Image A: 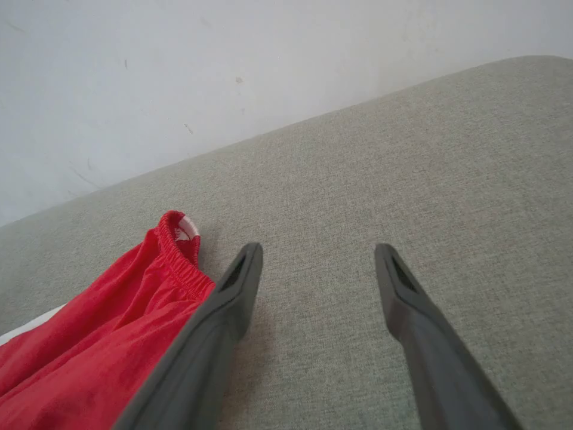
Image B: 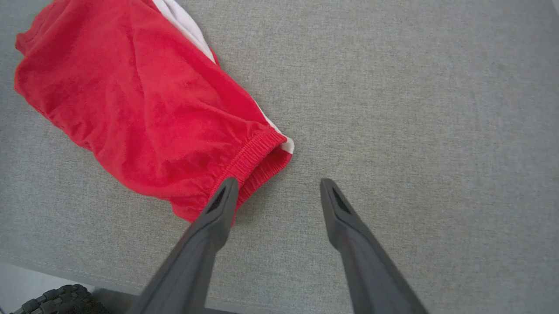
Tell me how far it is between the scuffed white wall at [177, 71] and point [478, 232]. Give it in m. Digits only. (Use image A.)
0.487

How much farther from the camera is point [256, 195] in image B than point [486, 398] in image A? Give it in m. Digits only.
0.135

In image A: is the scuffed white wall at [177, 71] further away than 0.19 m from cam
yes

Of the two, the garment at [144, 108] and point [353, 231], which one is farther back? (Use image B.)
garment at [144, 108]

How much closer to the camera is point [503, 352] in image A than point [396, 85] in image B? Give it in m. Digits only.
0.070

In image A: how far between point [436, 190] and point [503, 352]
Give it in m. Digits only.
0.121

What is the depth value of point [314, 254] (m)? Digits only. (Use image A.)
0.214

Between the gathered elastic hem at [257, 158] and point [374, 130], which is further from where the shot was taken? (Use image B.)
point [374, 130]

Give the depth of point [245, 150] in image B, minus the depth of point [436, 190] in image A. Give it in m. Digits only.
-0.058

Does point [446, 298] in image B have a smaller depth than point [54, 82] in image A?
yes

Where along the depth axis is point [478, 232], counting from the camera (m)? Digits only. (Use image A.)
0.181

